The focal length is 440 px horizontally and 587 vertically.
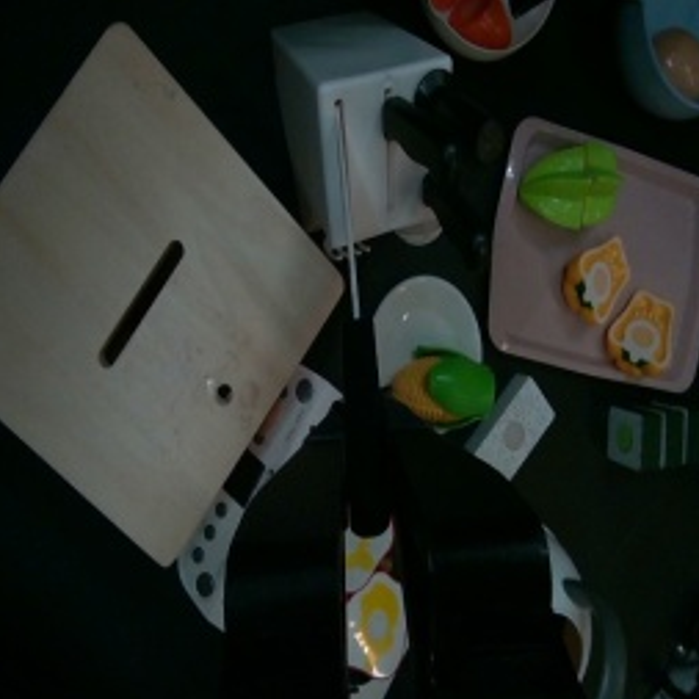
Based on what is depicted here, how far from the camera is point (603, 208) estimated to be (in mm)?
345

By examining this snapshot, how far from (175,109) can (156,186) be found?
30 millimetres

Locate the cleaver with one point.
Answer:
(349, 244)

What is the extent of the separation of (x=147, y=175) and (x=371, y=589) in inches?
9.58

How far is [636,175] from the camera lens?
0.381 m

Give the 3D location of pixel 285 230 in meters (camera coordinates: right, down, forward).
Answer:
(-0.033, -0.046, 0.224)

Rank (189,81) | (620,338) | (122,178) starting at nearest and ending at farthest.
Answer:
(122,178) → (189,81) → (620,338)

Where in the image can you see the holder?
[313, 142]

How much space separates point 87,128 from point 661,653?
57.6 cm

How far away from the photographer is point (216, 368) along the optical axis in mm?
222

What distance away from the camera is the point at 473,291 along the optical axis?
1.193ft

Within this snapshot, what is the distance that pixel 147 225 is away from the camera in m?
0.211

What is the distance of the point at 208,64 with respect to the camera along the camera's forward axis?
31.7 centimetres

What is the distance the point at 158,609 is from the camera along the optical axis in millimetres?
333

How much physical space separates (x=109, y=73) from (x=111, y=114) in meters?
0.014

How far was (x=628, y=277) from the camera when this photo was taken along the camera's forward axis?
1.210ft

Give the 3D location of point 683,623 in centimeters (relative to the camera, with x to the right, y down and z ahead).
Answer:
(33.5, 20.6, 42.6)

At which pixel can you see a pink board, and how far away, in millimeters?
(523, 274), 368 millimeters

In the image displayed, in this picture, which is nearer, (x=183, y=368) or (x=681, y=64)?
(x=183, y=368)

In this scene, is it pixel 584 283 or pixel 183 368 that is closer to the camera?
pixel 183 368
